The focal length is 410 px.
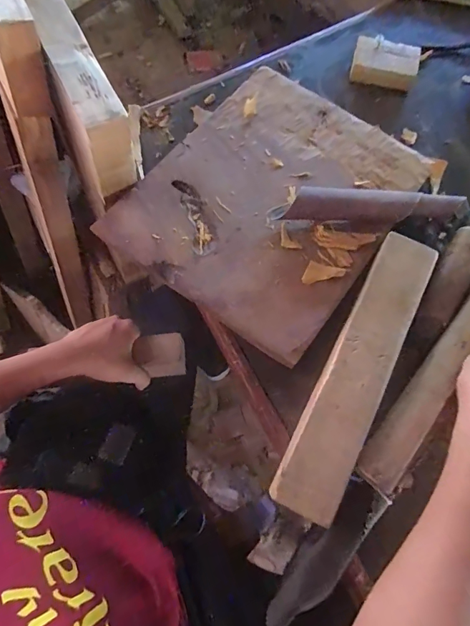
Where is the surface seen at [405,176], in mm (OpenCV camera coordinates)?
(170, -137, 403)

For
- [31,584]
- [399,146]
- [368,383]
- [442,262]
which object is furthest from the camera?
[399,146]

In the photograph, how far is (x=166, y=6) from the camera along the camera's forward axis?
139.0cm

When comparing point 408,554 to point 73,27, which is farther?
point 73,27

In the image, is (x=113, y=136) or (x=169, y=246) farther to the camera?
(x=169, y=246)

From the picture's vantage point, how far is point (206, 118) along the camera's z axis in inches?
17.23

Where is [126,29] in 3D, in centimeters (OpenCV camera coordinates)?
(-38.0, -100.4, 142.4)

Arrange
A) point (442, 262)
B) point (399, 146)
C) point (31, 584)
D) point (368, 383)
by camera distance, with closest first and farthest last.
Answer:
point (31, 584) → point (368, 383) → point (442, 262) → point (399, 146)

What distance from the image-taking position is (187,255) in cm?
38.9

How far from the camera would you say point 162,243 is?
392 millimetres

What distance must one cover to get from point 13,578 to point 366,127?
0.48 metres

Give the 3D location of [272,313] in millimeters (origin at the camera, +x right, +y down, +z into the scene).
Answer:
(34, -1, 371)

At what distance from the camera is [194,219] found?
0.40 metres

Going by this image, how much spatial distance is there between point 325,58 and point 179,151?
220mm

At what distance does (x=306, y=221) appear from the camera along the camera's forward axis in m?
0.38

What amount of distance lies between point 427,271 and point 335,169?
14.0 cm

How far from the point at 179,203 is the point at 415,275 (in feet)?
0.75

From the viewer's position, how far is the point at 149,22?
140.5 centimetres

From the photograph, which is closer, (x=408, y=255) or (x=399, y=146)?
(x=408, y=255)

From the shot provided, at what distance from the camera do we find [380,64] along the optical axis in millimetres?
451

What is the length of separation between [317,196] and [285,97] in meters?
0.14

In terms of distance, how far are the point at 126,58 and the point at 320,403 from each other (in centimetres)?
156.3

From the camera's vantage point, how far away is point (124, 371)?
503 millimetres
